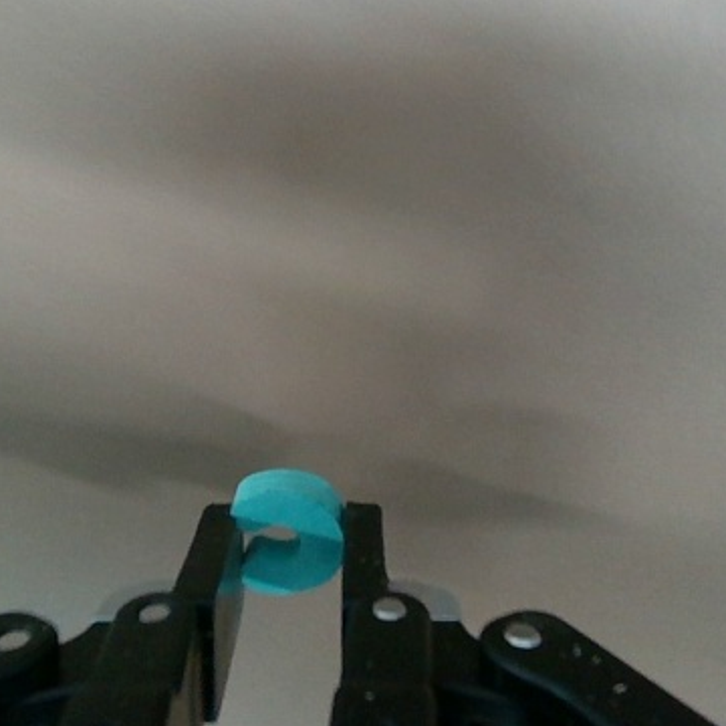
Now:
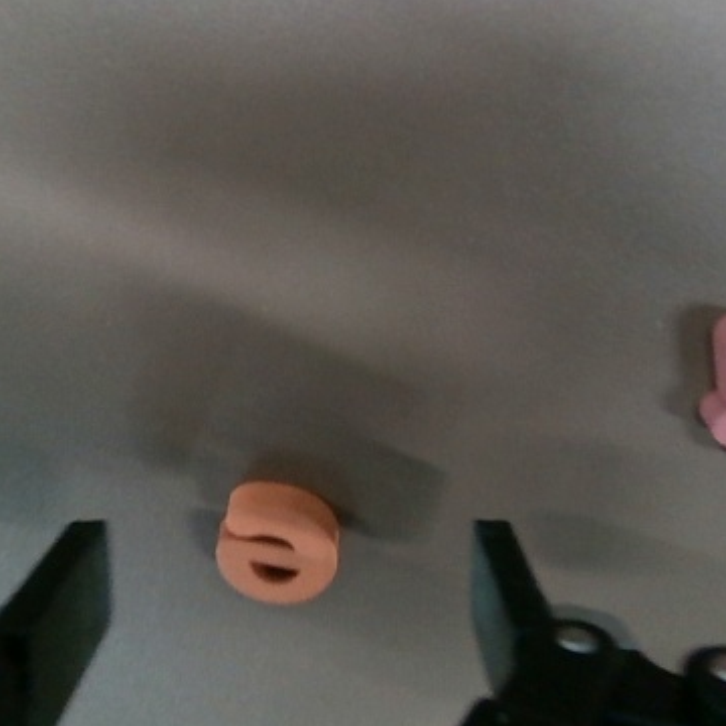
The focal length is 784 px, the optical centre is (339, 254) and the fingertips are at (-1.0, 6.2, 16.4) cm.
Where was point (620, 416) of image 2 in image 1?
out of view
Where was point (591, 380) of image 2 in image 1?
[722, 604]
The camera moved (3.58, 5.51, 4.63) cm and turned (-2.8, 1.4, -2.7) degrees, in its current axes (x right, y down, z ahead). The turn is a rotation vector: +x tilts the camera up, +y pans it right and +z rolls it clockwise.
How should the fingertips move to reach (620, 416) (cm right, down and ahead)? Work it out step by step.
Match in image 1: out of view, so can't triangulate
Estimated depth ≈ 14.8 cm
Right of the camera = (x - centre x) × depth / focal length = (620 - 339) × 14.8 / 784 = 5.3 cm
Down from the camera = (y - centre y) × depth / focal length = (416 - 254) × 14.8 / 784 = 3.1 cm
From the fingertips = (right, down, depth) - fingertips = (5.3, 3.1, 14.8) - (-1.0, 6.2, 16.4) = (6.3, -3.1, -1.6) cm
Between the fingers? no
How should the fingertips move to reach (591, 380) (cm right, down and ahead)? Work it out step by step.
Match in image 1: (722, 604)
Lens distortion: small
Without the rotation = (722, 604) rotated by (2.8, -1.4, 2.7) degrees = (676, 572)
Disparity in y = 572 - 380 = 192 px
Pixels from centre = 572 - 254 = 318 px
Depth = (focal length × move down - pixels from centre × move ahead) / disparity = (784 × 5.51 - 318 × 4.63) / 192 = (4319.84 - 1472.34) / 192 = 2847.5 / 192 = 14.8 cm
Right of the camera = (x - centre x) × depth / focal length = (591 - 339) × 14.8 / 784 = 4.8 cm
Down from the camera = (y - centre y) × depth / focal length = (380 - 254) × 14.8 / 784 = 2.4 cm
From the fingertips = (right, down, depth) - fingertips = (4.8, 2.4, 14.8) - (-1.0, 6.2, 16.4) = (5.8, -3.8, -1.6) cm
Between the fingers? no
